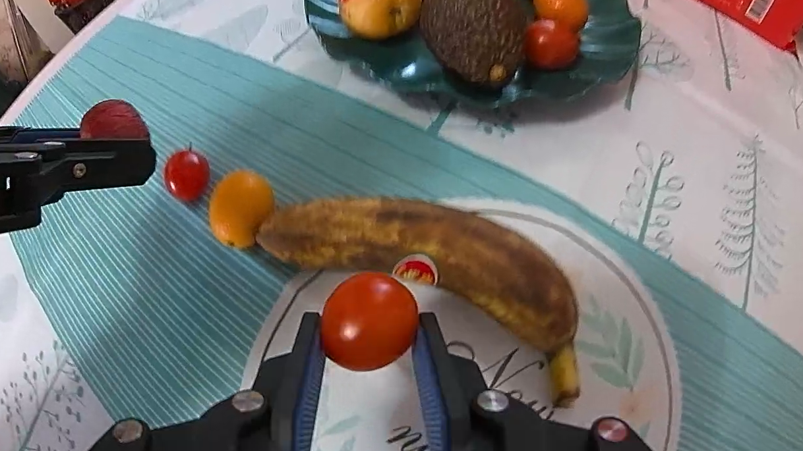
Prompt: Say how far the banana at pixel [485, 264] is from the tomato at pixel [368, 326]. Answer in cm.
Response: roughly 6.0 cm

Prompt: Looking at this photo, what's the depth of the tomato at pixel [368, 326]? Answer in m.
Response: It's 0.108 m away.

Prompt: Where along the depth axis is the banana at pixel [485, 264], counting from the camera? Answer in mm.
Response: About 146 mm.

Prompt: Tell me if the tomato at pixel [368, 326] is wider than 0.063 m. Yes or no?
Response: No.

